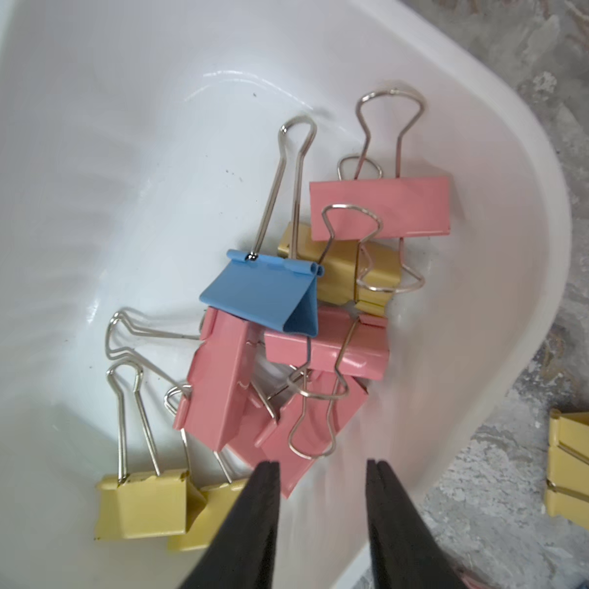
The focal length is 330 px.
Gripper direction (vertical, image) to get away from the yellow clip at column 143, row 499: up.
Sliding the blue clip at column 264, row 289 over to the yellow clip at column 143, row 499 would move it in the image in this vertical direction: down.
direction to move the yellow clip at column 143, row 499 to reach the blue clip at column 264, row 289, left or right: right
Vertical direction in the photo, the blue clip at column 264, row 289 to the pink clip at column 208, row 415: down.
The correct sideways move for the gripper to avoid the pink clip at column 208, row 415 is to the right.
